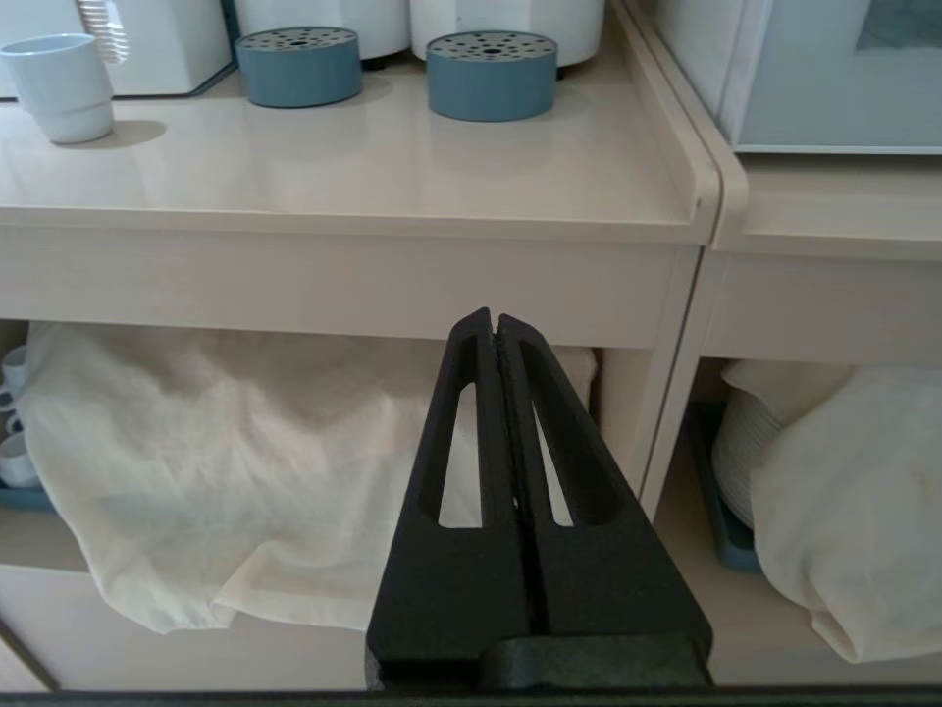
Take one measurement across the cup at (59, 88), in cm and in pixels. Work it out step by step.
Actual span: about 7.4 cm
Edge pixels: (20, 102), (106, 73)
Apparent span = sqrt((106 - 20)^2 + (102 - 73)^2) = 91 px
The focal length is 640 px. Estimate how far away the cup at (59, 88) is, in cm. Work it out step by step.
Depth = focal length * actual span / apparent span = 640 * 7.4 / 91 = 52.0 cm
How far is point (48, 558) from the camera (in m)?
0.834
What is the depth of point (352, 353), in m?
0.782
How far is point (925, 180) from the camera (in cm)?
45.2
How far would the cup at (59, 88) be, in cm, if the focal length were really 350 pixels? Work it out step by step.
Depth = focal length * actual span / apparent span = 350 * 7.4 / 91 = 28.5 cm
